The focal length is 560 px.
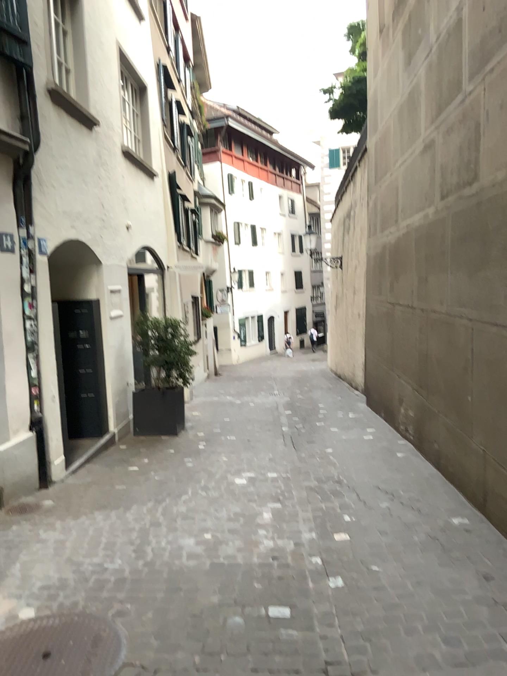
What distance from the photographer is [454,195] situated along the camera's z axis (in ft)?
14.5

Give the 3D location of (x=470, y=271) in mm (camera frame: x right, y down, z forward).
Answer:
(1587, -471, 4148)

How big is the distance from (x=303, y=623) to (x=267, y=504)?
1.73 m

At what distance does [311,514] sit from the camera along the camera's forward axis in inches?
166

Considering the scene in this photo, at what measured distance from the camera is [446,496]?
442 cm

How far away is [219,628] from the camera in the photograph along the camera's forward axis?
2727 mm

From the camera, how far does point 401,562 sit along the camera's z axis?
11.0 feet

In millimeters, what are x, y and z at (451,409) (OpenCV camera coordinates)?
(1622, 603, 4637)

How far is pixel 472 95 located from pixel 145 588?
3.87 meters

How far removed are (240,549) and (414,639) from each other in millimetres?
1343

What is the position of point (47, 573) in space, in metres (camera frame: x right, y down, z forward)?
(-1.23, 1.41, 3.34)

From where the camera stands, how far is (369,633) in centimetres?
264

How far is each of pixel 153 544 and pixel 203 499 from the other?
0.91 metres

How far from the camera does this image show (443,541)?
3607mm

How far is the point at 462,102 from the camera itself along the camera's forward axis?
419 centimetres

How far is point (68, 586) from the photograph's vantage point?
10.4 feet

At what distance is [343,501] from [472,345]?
157 cm
